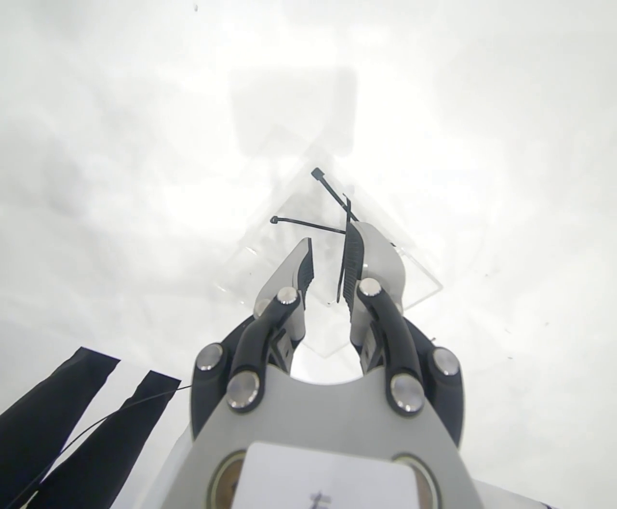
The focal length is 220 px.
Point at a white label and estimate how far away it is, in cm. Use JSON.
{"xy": [279, 476], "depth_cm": 4.6}
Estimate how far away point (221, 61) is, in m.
0.109
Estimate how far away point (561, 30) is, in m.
0.095
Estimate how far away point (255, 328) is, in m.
0.075
